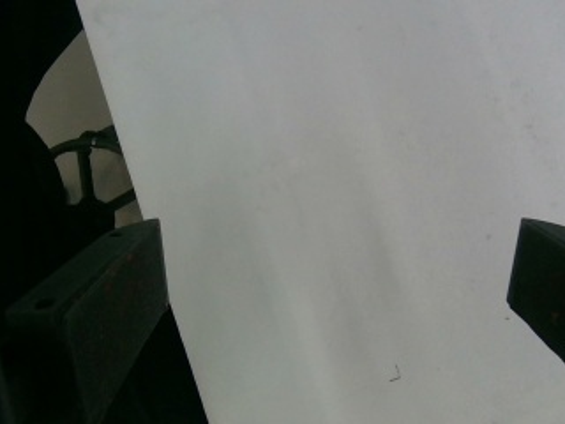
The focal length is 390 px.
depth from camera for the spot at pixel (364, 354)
approx. 193 millimetres

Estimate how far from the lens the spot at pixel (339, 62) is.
approx. 195 millimetres

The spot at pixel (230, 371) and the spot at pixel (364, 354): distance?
approx. 70 millimetres

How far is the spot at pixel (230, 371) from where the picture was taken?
approx. 202 millimetres

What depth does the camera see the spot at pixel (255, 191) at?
approx. 201 millimetres

